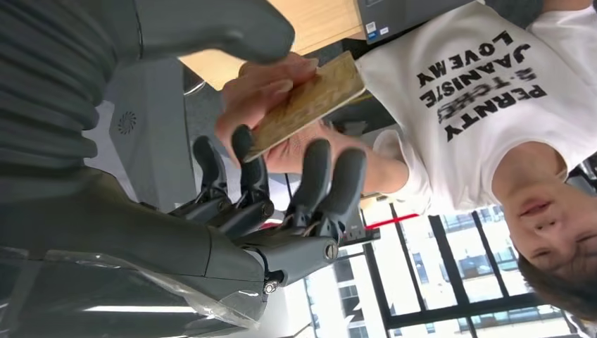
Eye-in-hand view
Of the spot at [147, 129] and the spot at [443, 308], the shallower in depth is the spot at [147, 129].
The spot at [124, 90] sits one thousand one hundred forty-one millimetres from the camera.
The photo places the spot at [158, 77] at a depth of one thousand one hundred seventy-four millimetres.
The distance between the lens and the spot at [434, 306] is four thousand six hundred eighty-four millimetres.
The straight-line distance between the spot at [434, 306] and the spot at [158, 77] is five thousand forty-one millimetres.
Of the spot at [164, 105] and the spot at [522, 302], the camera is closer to the spot at [164, 105].
